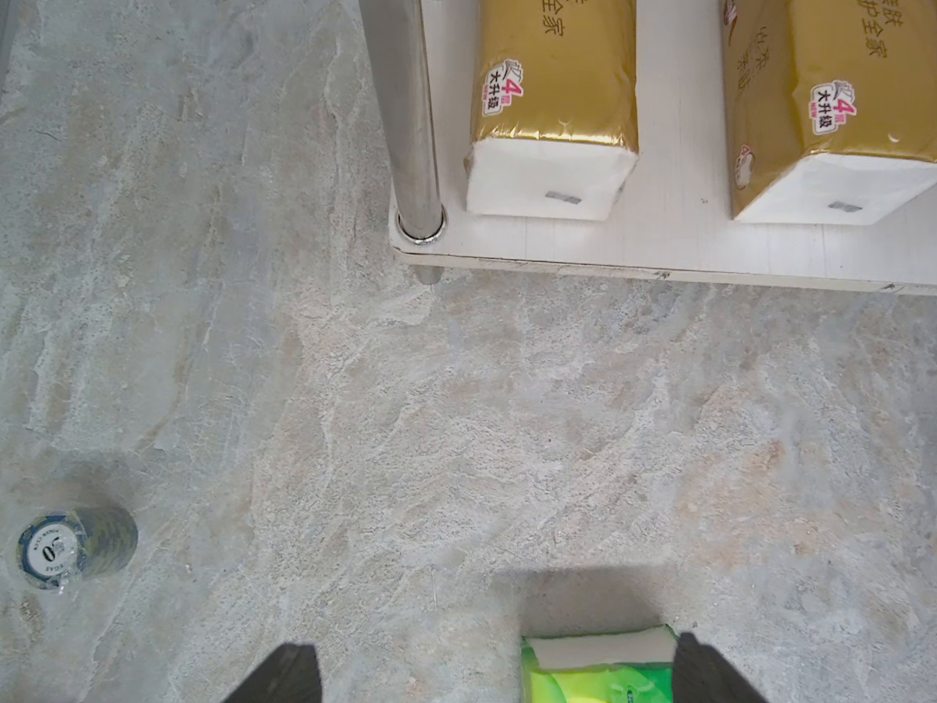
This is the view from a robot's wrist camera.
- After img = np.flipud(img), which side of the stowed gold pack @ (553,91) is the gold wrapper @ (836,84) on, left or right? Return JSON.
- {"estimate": "right"}
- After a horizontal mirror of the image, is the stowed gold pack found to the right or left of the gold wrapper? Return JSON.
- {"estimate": "right"}
